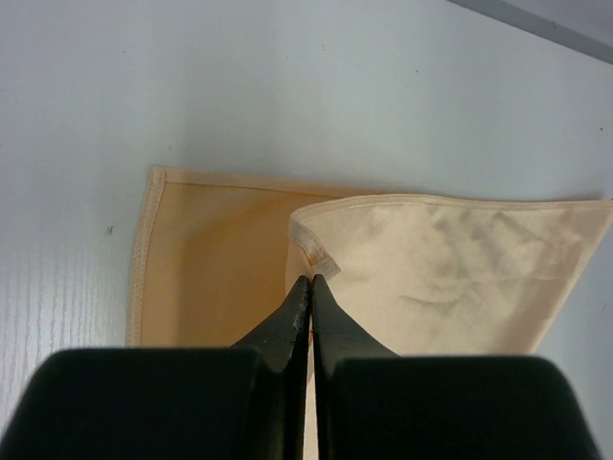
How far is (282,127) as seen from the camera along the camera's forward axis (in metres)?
0.254

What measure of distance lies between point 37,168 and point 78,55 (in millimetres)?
66

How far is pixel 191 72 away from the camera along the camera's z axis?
0.229 meters

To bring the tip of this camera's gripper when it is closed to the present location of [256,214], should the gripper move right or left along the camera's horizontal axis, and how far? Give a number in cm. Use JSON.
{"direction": "left", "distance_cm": 3.4}

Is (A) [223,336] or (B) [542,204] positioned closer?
(A) [223,336]

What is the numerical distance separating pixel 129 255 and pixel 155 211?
2.9cm

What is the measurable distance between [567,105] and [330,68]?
0.286 m

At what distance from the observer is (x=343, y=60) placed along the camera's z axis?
27.6 centimetres

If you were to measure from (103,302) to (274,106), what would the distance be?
15.9cm

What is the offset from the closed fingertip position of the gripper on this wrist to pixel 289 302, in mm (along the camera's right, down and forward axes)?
(-5, 2, -37)

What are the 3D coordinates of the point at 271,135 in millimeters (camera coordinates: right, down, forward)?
(-27, -64, 251)

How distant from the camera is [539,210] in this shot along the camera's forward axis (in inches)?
14.48

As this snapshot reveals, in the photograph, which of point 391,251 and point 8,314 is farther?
point 391,251

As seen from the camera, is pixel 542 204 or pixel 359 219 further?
pixel 542 204

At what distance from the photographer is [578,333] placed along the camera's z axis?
1.297ft

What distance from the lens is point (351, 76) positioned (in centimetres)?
27.8

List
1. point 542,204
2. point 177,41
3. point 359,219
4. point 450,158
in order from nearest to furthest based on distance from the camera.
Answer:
1. point 177,41
2. point 359,219
3. point 450,158
4. point 542,204

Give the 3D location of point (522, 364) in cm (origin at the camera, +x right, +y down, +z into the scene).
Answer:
(1.9, 1.2, 3.3)

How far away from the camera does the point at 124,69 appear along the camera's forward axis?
213 mm

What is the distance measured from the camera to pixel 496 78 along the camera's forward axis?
0.347 metres

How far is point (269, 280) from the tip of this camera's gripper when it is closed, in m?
0.103

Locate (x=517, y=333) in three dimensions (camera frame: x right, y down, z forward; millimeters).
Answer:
(194, 96, 351)

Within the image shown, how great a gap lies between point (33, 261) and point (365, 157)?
0.714ft

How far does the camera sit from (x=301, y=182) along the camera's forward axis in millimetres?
258

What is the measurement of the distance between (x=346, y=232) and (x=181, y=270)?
4.34 inches

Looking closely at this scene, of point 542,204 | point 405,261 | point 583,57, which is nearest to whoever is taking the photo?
point 405,261

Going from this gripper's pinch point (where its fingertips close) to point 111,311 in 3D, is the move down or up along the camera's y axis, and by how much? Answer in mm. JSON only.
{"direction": "down", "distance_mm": 26}
